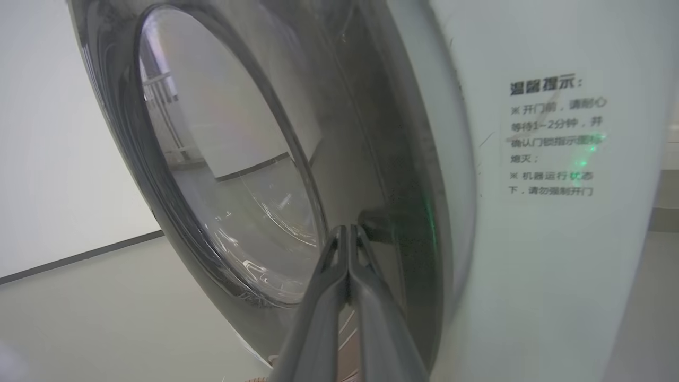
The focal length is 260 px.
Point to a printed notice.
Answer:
[555,138]

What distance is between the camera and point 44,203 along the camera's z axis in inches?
45.65
